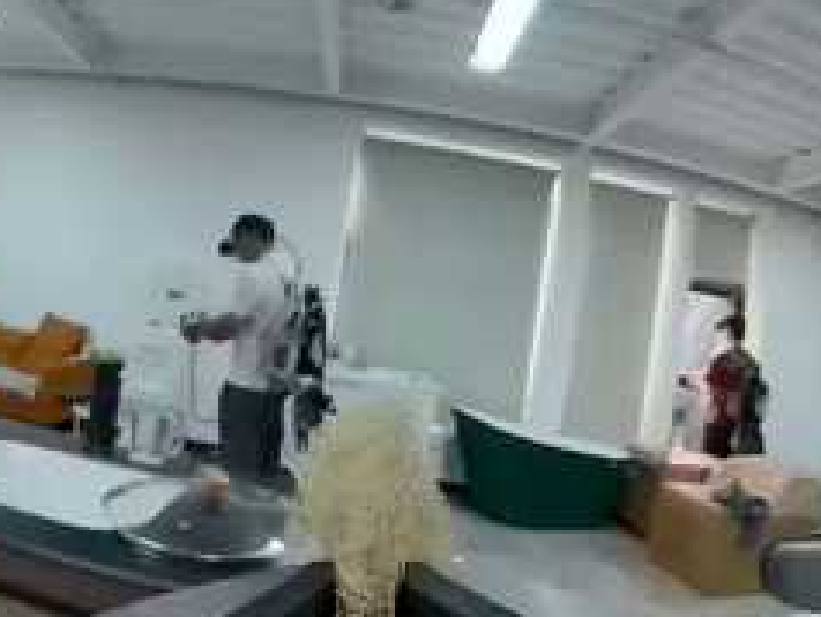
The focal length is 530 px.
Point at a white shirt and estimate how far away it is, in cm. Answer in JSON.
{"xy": [258, 289], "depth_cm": 224.6}
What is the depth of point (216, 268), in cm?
370.4
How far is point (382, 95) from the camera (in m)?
3.58
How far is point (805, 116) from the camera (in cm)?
281.6
